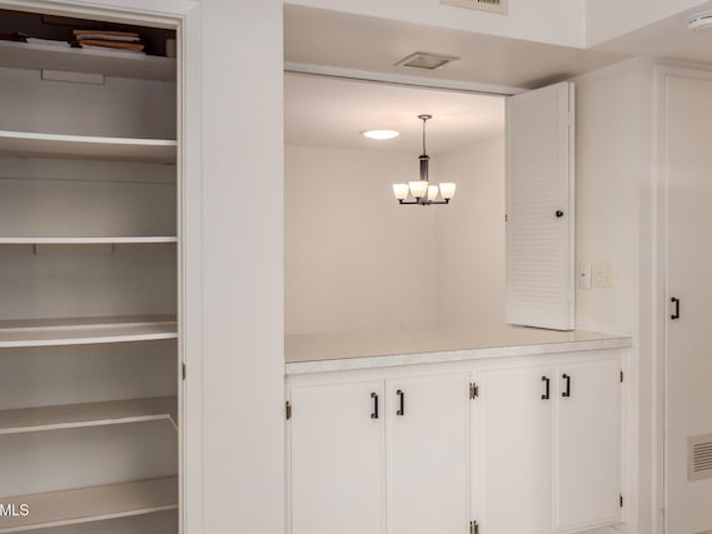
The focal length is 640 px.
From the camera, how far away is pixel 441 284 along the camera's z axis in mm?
7903

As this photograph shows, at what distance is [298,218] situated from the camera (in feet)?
24.0

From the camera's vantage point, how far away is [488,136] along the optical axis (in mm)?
6775

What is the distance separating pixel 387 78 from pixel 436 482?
1.87 meters

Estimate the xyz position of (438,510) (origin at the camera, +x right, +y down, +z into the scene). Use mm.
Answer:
(338, 1002, 2636)

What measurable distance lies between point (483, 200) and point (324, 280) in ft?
6.61

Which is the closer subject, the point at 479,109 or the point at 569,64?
the point at 569,64

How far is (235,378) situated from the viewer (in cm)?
223

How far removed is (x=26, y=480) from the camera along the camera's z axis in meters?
2.64

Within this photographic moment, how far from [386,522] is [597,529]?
3.76 ft

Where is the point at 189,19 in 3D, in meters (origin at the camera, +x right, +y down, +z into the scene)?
(-0.56, -0.84, 2.15)

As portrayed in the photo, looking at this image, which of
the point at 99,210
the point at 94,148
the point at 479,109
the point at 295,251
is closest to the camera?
the point at 94,148

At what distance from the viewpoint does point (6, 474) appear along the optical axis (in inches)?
103

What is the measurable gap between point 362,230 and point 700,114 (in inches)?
191

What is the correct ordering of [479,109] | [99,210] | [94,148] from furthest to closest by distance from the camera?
1. [479,109]
2. [99,210]
3. [94,148]

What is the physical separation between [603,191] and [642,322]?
651 mm

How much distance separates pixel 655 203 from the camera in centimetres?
297

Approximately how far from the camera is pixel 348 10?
2379 millimetres

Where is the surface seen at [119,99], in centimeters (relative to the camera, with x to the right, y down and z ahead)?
(-104, -74, 279)

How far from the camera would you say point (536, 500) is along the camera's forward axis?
284cm

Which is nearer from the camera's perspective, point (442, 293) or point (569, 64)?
point (569, 64)

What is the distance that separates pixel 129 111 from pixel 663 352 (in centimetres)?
267
